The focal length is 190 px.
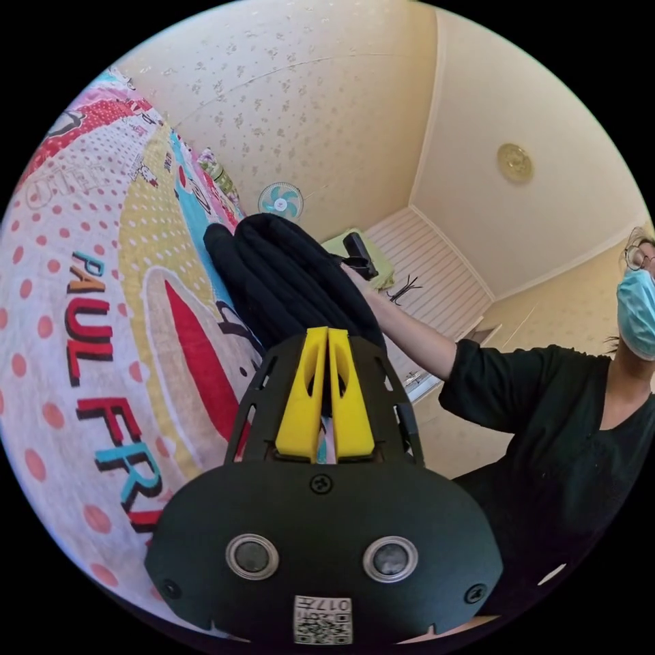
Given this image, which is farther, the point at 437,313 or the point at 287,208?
the point at 437,313

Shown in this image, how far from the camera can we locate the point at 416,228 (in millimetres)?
3018

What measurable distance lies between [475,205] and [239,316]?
10.652 ft

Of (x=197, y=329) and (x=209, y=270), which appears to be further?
(x=209, y=270)

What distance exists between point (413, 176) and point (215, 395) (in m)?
3.777

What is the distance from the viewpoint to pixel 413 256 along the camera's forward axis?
2.967 m

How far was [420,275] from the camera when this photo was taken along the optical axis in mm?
2911

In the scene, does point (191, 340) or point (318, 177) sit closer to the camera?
point (191, 340)

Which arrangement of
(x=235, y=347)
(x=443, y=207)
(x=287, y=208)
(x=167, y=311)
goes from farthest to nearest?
1. (x=443, y=207)
2. (x=287, y=208)
3. (x=235, y=347)
4. (x=167, y=311)

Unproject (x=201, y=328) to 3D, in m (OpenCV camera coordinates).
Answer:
(-0.106, -0.006, 0.137)

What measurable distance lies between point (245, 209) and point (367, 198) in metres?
1.811

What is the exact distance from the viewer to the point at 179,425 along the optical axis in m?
0.072

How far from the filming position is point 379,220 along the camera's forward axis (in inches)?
120.12

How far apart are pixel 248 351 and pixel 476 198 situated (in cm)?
320.9

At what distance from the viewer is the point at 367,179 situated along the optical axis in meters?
2.039

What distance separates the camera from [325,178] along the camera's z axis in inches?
67.97

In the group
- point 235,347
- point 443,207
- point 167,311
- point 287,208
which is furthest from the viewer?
point 443,207

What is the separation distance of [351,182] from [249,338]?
2634 mm

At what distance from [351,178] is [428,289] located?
80.04 inches

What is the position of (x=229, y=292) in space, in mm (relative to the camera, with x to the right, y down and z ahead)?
(-143, -61, 246)

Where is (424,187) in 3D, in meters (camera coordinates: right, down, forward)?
(1.583, -2.482, 2.448)

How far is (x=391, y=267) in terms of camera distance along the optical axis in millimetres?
2719

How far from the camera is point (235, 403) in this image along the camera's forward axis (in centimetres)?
12.3
